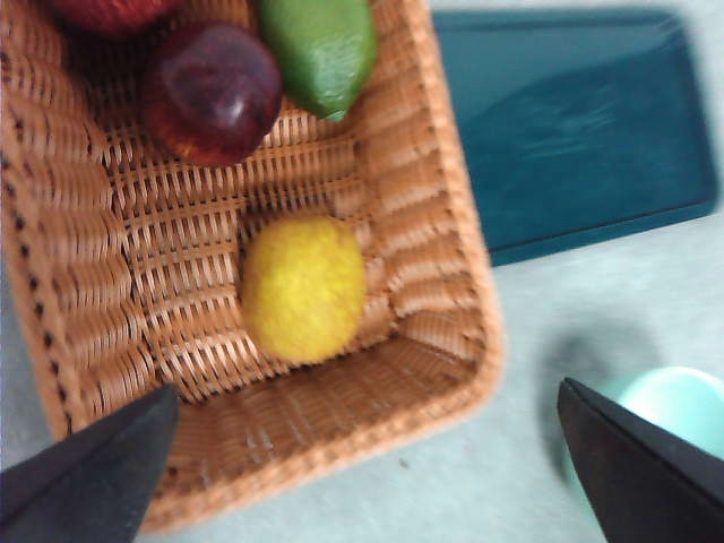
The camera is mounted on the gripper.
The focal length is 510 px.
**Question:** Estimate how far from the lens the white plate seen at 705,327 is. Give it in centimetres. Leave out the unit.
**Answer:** Not in frame

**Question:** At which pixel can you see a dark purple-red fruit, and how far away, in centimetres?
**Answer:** 212,91, 21.1cm

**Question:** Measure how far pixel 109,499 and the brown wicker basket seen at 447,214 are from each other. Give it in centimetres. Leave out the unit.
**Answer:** 19.4

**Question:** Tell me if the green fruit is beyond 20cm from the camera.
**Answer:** Yes

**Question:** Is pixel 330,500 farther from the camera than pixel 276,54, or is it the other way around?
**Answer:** pixel 330,500

